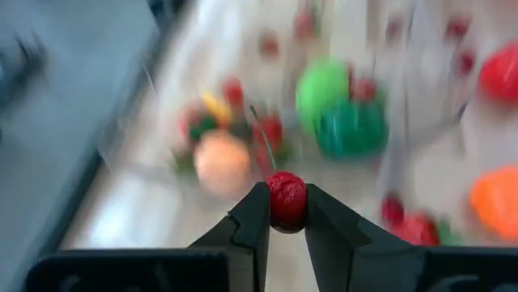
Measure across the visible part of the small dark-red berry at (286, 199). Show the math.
Physical size: about 2.1 cm
Edge pixels: (286, 172), (286, 229)
Size in the image = 229 - 172 = 57 px
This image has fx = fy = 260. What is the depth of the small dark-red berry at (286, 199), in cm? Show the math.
Depth = focal length * physical size / size in the image = 260 * 2.1 / 57 = 9.6 cm
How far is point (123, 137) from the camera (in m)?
0.359
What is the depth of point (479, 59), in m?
0.271
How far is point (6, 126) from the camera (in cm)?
183.1
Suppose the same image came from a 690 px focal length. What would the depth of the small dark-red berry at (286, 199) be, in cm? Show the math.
Depth = focal length * physical size / size in the image = 690 * 2.1 / 57 = 25.4 cm
